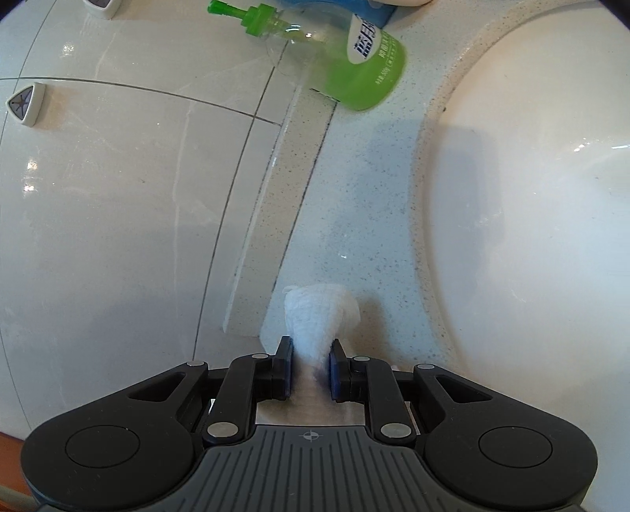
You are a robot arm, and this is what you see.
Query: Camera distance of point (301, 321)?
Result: 13.3cm
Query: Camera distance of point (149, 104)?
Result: 22.9cm
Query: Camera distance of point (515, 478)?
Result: 3.6cm
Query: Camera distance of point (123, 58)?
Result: 19.4cm
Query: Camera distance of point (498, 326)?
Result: 14.3cm
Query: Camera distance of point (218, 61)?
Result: 23.6cm
